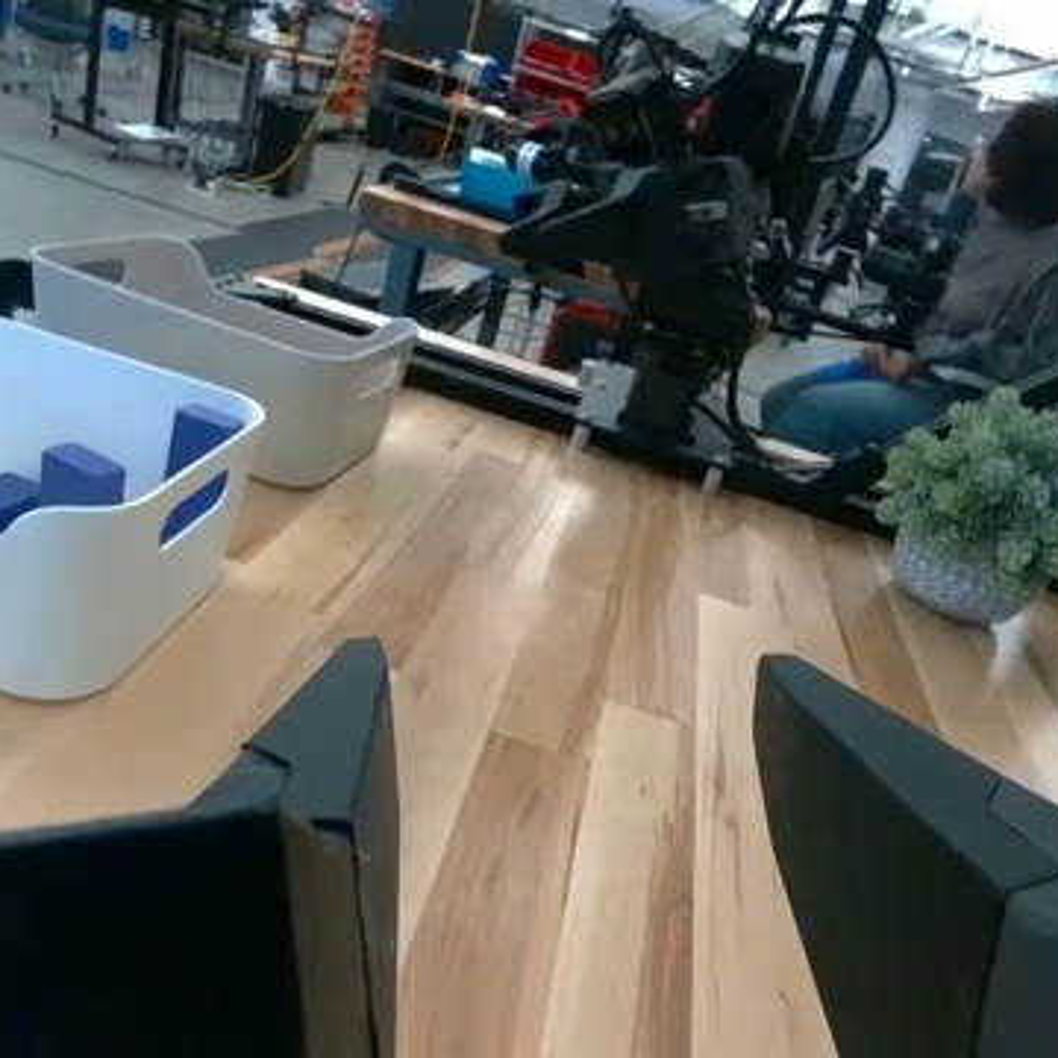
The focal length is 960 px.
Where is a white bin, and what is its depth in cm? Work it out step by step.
Pixel: (157, 312)
Edge pixels: (37, 295), (386, 418)
Size in pixels = √((386 − 37)² + (418 − 295)²) = 370 px
True size ≈ 20.0 cm
Depth = focal length × true size ÷ size in pixels = 960 × 20.0 ÷ 370 = 51.9 cm
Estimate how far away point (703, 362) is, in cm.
73.7
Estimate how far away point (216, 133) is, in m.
5.035
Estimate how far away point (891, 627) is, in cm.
59.9
